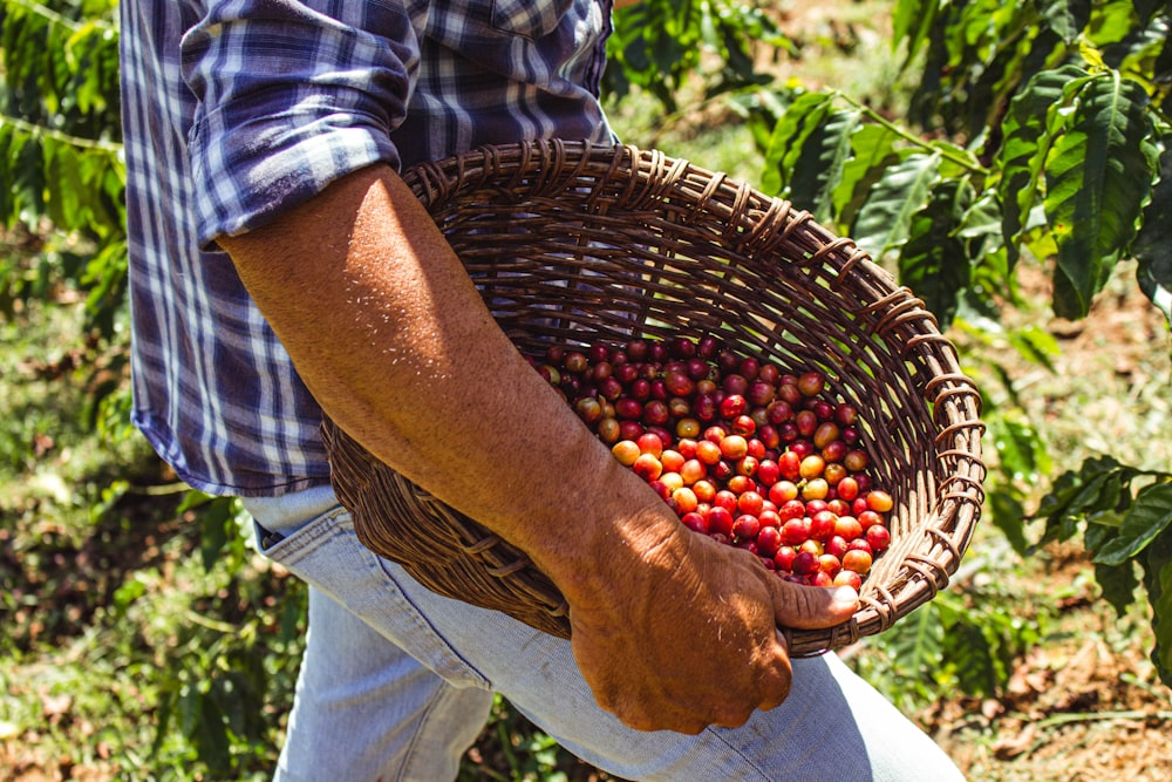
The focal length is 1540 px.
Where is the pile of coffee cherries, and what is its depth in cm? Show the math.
Location: (734, 449)
Edges: (551, 347), (888, 544)
Size in the image = √((888 − 551)² + (544 − 347)²) = 390 px
True size ≈ 24.5 cm
Distance from the camera = focal length × true size / size in the image = 1540 × 24.5 / 390 = 96.7 cm
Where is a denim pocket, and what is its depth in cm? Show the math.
Location: (375, 592)
Edges: (295, 531), (488, 684)
Size in the image = √((488 − 295)² + (684 − 531)²) = 246 px
True size ≈ 14.8 cm
Distance from the camera = focal length × true size / size in the image = 1540 × 14.8 / 246 = 92.7 cm
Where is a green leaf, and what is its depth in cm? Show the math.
Location: (1098, 187)
Edges: (1070, 318), (1119, 76)
Size in the image = √((1119 − 1070)² + (318 − 76)²) = 247 px
True size ≈ 15.0 cm
Distance from the camera = focal length × true size / size in the image = 1540 × 15.0 / 247 = 93.5 cm
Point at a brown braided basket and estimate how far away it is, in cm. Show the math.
Location: (665, 286)
Edges: (411, 188), (979, 422)
Size in the image = √((979 − 411)² + (422 − 188)²) = 614 px
True size ≈ 37.6 cm
Distance from the camera = focal length × true size / size in the image = 1540 × 37.6 / 614 = 94.3 cm
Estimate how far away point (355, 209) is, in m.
0.75
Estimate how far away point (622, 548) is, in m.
0.77
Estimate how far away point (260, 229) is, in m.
0.75
